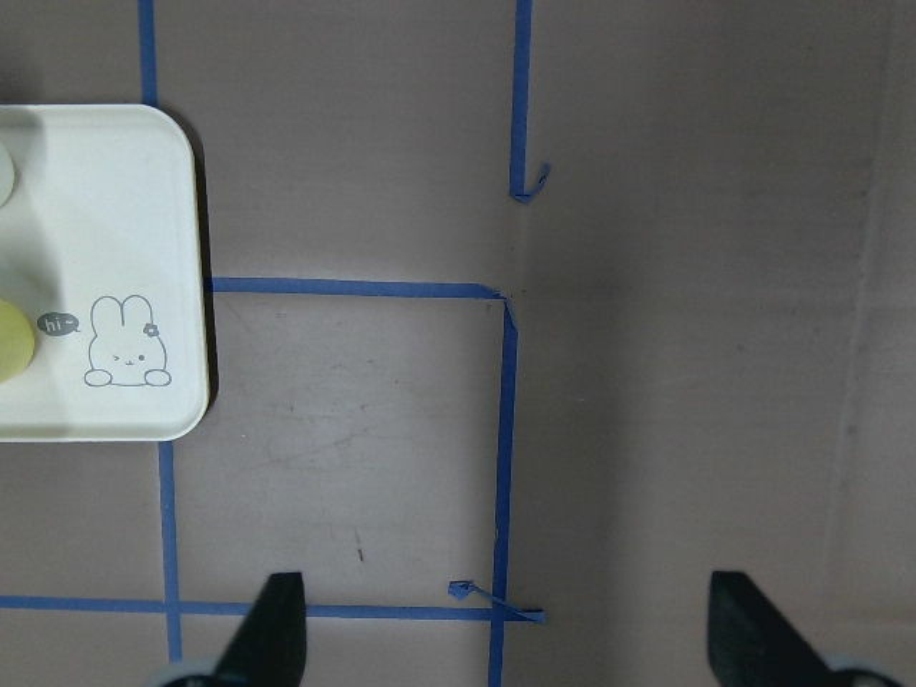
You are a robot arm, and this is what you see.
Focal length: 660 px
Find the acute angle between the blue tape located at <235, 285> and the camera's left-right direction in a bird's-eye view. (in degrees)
2°.
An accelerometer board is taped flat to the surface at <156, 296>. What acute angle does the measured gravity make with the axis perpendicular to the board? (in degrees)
1°.
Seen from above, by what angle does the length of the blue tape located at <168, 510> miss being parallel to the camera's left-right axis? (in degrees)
88°.
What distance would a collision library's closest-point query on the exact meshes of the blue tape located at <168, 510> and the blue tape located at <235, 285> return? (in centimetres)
11.4 cm.
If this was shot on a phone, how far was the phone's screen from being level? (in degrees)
10°.
